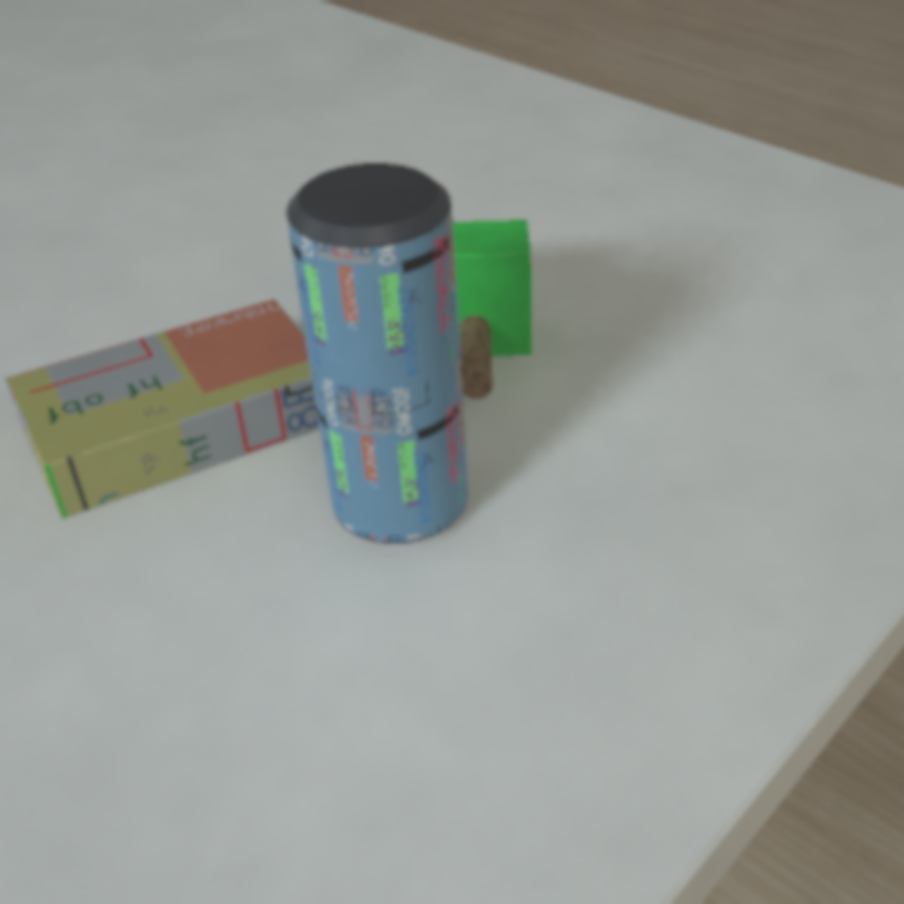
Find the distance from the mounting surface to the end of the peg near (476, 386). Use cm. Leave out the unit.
4.5
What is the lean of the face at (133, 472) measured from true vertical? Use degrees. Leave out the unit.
0
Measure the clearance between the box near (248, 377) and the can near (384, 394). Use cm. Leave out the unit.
3.4
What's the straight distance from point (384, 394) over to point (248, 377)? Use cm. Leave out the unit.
11.0
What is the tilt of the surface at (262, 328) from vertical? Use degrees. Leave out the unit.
90
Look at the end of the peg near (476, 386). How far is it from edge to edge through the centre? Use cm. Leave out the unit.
1.4
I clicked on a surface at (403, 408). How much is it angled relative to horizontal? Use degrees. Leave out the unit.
90
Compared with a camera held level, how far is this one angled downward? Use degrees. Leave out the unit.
39
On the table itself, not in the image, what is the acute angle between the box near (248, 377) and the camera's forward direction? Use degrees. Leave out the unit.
65
